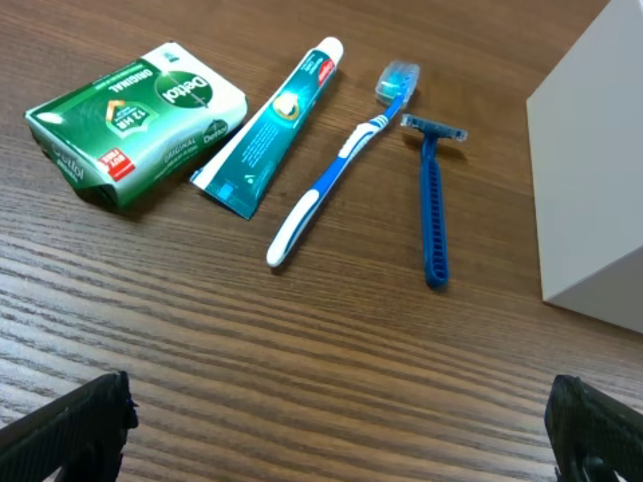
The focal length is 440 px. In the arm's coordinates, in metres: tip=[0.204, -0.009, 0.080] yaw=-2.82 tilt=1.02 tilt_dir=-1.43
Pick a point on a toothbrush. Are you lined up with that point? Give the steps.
Toothbrush: pixel (395, 87)
Going straight down, the gripper lands at: (271, 444)
Gap right in the picture ≈ 0.063 m
Gap up in the picture ≈ 0.221 m
Picture right, in the arm's axes = (cos(yaw), sin(yaw)) = (cos(-2.82), sin(-2.82)) = (-0.949, -0.316)
Picture up, in the arm's axes = (-sin(yaw), cos(yaw)) = (0.316, -0.949)
Move = gap right × picture right + gap up × picture up = 0.063 × (-0.949, -0.316) + 0.221 × (0.316, -0.949) = (0.010, -0.230) m
Goal = tip + move = (0.204, -0.009) + (0.010, -0.230) = (0.214, -0.239) m
Length of the move = √(0.010² + (-0.230)²) = 0.230 m
Lined up (within 0.02 m)? 0.230 ≥ 0.02, so no
